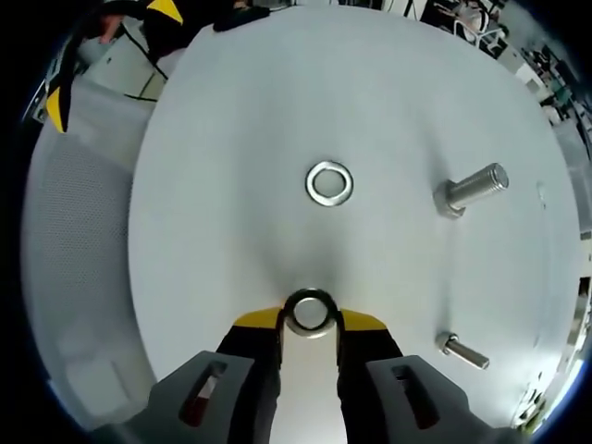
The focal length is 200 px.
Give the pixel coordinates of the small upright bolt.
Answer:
[463,351]

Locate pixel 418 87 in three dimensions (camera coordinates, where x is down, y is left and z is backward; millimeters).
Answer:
(-157, -131, -151)

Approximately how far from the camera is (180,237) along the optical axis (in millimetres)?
137

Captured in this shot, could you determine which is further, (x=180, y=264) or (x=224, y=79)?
(x=224, y=79)

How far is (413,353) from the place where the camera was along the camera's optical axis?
11.5cm

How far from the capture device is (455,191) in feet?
0.364

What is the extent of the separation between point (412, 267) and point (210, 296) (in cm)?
15.1

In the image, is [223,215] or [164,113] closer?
[223,215]

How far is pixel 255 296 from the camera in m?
0.128

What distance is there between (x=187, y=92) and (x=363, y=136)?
206mm

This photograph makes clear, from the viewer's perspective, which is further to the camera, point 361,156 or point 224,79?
point 224,79

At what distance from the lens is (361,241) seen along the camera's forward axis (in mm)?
130

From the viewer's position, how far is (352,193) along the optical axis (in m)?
0.136

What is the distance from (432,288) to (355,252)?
0.071 meters

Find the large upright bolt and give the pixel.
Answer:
(473, 189)

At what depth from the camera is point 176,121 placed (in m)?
0.157

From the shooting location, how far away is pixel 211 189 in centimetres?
14.2

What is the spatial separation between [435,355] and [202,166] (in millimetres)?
259

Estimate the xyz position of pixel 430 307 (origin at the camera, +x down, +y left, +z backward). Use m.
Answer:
(0.063, -0.099, -0.120)
